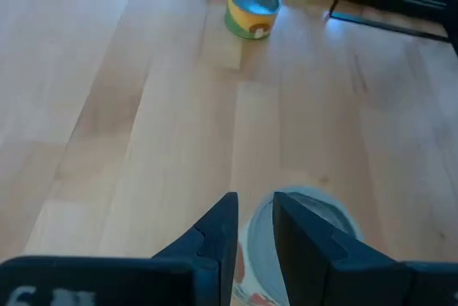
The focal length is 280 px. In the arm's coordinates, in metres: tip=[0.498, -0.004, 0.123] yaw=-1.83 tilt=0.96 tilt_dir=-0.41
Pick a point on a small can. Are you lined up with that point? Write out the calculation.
Small can: at (251, 14)
Spot straight below the gripper: (210, 267)
Gap right in the picture ≈ 0.029 m
Gap up in the picture ≈ 0.263 m
Picture right, in the arm's axes = (cos(yaw), sin(yaw)) = (cos(-1.83), sin(-1.83)) = (-0.256, -0.967)
Picture up, in the arm's axes = (-sin(yaw), cos(yaw)) = (0.967, -0.256)
Move = gap right × picture right + gap up × picture up = 0.029 × (-0.256, -0.967) + 0.263 × (0.967, -0.256) = (0.247, -0.095) m
Goal = tip + move = (0.498, -0.004) + (0.247, -0.095) = (0.745, -0.099) m
Length of the move = √(0.247² + (-0.095)²) = 0.265 m
Lined up (within 0.02 m)? 0.265 ≥ 0.02, so no
